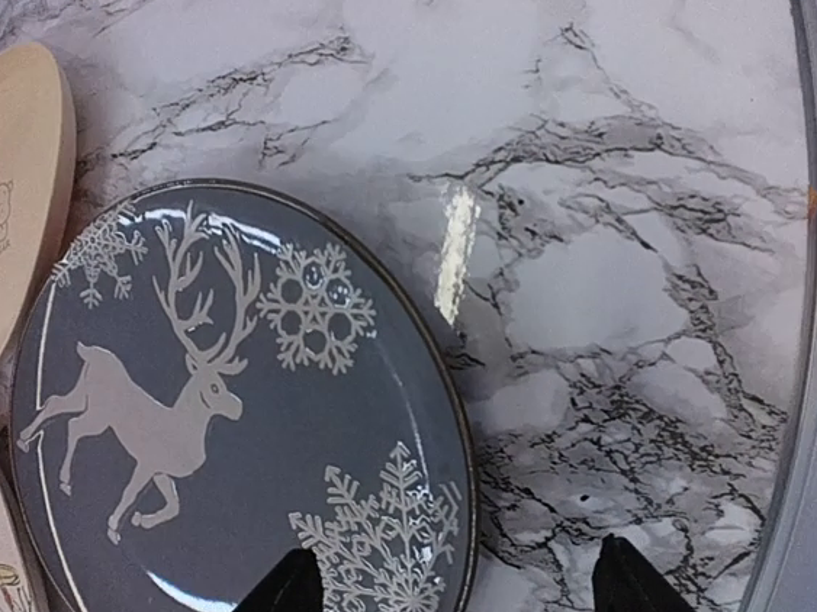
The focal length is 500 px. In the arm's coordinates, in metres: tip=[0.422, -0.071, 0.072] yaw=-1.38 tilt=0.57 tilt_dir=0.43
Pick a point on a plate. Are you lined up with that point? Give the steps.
Plate: at (234, 395)
Where the gripper would land: (477, 511)
Gap right in the image: about -0.087 m
Gap up in the image: about 0.032 m
Image right, in the arm's axes = (cos(yaw), sin(yaw)) = (cos(-1.38), sin(-1.38)) = (0.190, -0.982)
Image up, in the arm's axes = (-sin(yaw), cos(yaw)) = (0.982, 0.190)
Move = gap right * image right + gap up * image up = -0.087 * (0.190, -0.982) + 0.032 * (0.982, 0.190) = (0.015, 0.092) m
Target = tip + move = (0.422, -0.071) + (0.015, 0.092) = (0.437, 0.021) m
Length of the move = sqrt(0.015^2 + 0.092^2) = 0.093 m
Lined up (within 0.02 m)? 0.093 >= 0.02, so no
